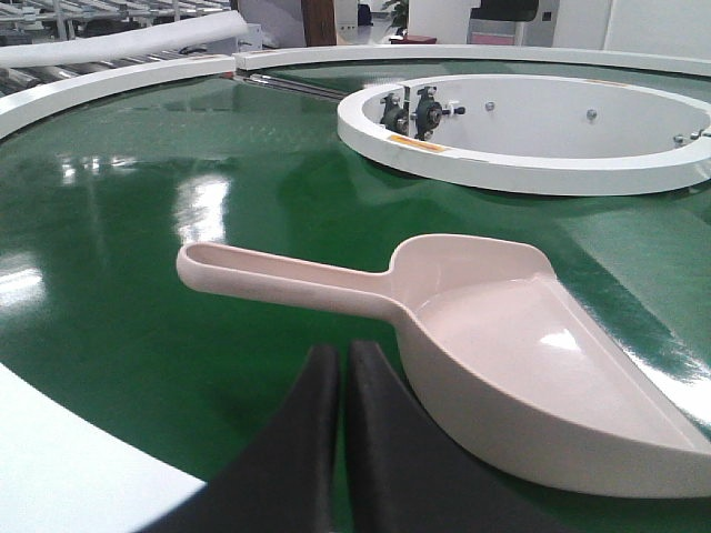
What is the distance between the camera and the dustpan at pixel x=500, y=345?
about 37.4 cm

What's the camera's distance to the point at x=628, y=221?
about 56.2 cm

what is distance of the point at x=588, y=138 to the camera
about 108.4 cm

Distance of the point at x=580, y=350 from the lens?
about 37.0 cm

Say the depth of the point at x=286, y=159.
about 74.5 cm

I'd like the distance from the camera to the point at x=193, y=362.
about 36.1 cm

